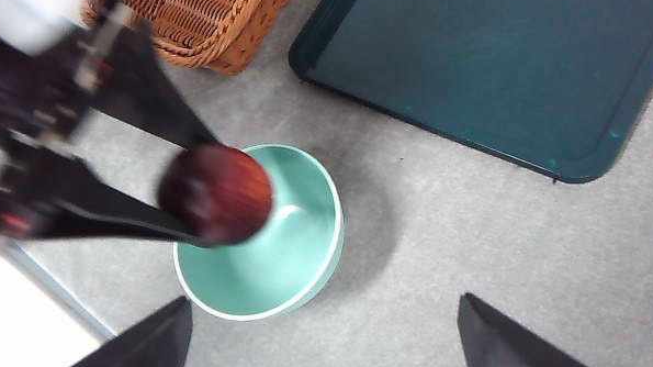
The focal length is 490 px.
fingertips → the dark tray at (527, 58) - 30.1 cm
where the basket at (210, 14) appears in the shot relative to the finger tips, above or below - above
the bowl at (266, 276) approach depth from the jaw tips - 21.1 cm
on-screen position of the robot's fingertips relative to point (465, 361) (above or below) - above
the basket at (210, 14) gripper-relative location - 11.2 cm left, 5.8 cm up, 41.0 cm forward
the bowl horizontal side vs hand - left
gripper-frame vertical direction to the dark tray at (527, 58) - up
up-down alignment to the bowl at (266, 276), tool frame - 11.6 cm down
